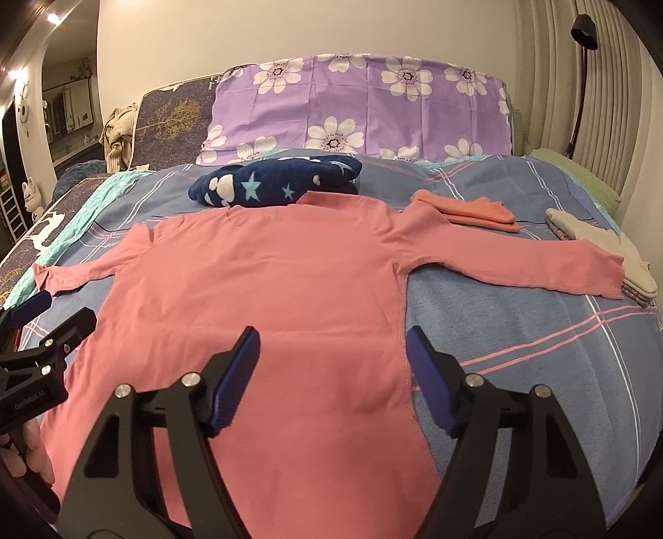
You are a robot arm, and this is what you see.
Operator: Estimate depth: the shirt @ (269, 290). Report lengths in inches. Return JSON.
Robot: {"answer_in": 10.7}
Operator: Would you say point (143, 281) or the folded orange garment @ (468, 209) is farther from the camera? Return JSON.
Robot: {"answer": "folded orange garment @ (468, 209)"}
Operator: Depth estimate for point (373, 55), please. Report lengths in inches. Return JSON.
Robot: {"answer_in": 34.7}
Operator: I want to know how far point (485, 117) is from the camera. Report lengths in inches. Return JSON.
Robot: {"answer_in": 35.7}
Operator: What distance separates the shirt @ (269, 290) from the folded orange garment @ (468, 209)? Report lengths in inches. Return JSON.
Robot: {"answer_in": 13.4}
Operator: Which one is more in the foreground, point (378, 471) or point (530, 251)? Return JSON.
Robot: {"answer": "point (378, 471)"}
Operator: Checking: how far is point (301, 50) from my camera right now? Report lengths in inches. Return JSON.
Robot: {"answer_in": 36.4}
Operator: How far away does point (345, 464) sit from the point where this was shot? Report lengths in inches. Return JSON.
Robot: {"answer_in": 5.4}
